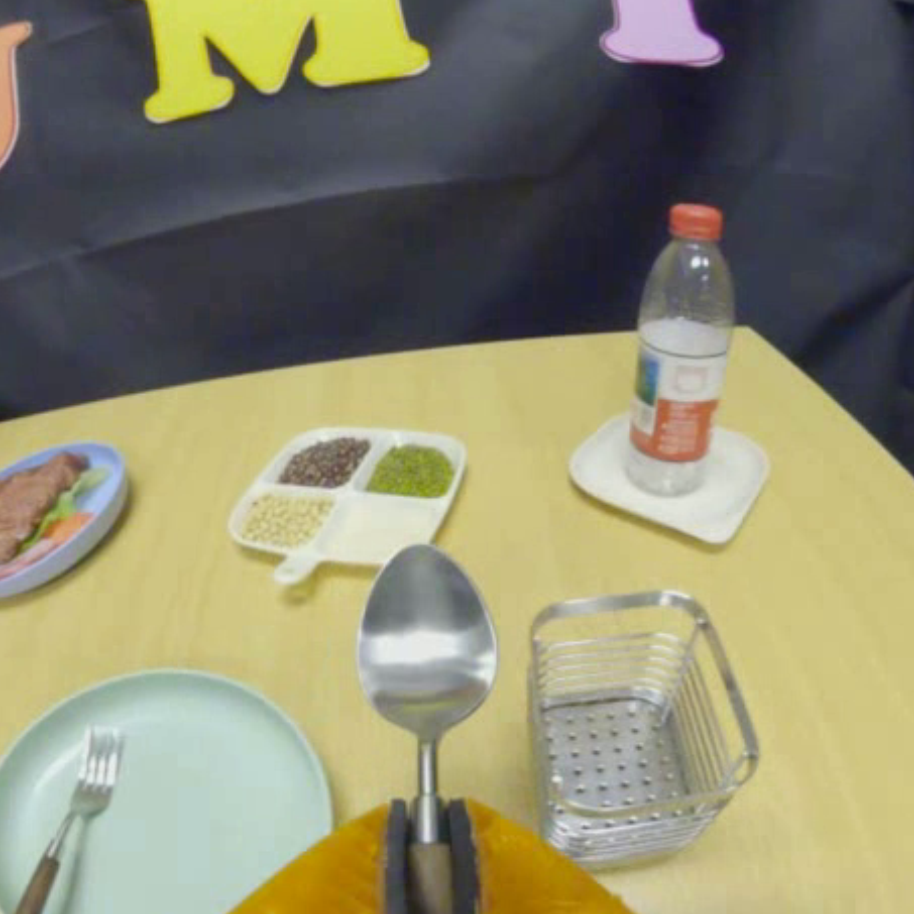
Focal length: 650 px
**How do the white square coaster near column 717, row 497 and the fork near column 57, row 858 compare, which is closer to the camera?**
The closer one is the fork.

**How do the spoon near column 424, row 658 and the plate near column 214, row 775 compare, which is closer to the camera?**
The closer one is the spoon.

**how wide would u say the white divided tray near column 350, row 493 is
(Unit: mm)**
That'd be about 179 millimeters.

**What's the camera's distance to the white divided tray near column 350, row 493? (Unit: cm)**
Close to 46.8 centimeters.

